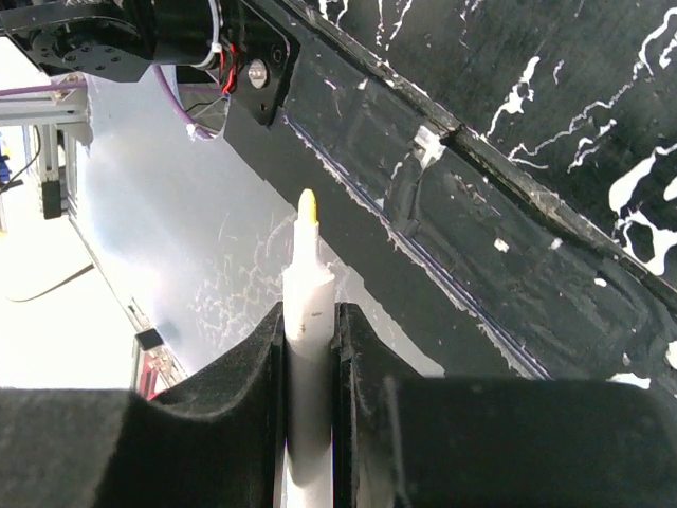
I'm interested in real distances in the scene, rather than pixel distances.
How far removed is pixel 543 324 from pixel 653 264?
0.062 m

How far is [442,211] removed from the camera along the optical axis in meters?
0.266

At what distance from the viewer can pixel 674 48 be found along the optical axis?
171 mm

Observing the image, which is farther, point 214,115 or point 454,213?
point 214,115

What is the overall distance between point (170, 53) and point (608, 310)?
1.065 feet

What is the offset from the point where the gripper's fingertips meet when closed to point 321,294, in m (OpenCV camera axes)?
(0.003, -0.009, -0.037)

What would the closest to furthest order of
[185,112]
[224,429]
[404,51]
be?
[224,429], [404,51], [185,112]

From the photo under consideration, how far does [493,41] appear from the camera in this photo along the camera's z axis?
21.8 centimetres

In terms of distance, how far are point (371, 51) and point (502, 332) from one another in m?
0.179

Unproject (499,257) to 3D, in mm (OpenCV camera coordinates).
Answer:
(87, 2, 248)

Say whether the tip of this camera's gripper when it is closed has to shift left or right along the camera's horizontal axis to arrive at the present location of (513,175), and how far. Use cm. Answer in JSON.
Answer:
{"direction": "right", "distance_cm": 9.6}

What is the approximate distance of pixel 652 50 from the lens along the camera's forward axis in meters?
0.176

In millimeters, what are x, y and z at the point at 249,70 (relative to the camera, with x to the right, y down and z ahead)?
(-68, -139, 348)

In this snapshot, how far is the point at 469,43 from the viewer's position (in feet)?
0.742

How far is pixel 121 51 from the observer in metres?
0.293

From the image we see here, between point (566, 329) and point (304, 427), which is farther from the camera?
point (566, 329)

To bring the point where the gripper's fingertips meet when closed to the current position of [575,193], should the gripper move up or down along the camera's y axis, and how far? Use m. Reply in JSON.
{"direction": "up", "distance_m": 0.047}

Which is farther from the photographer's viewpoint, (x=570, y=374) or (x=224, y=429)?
(x=570, y=374)

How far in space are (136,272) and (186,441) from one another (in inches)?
26.58

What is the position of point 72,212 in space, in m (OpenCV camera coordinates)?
(-0.479, -0.075, 0.824)

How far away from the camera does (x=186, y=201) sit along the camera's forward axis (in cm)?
48.9

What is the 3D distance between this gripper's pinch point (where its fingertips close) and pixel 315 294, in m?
0.039

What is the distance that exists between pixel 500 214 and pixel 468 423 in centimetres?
22.5

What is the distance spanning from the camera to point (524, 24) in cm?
20.6

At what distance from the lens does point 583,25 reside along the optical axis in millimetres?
190

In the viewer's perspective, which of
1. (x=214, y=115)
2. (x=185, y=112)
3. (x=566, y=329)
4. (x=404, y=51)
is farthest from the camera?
(x=185, y=112)
